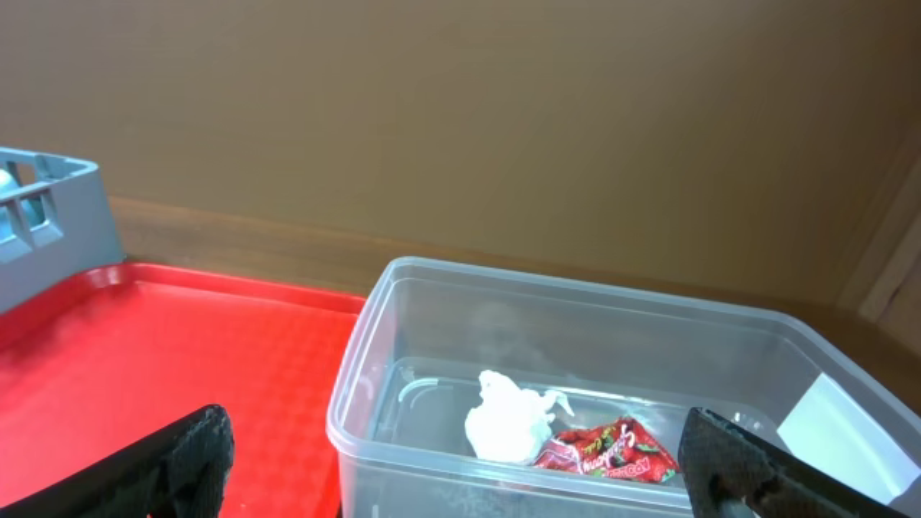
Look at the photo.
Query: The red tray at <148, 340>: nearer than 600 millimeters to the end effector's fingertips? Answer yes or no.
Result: Yes.
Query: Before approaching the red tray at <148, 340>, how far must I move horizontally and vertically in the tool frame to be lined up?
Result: 250 millimeters left, then 146 millimeters down.
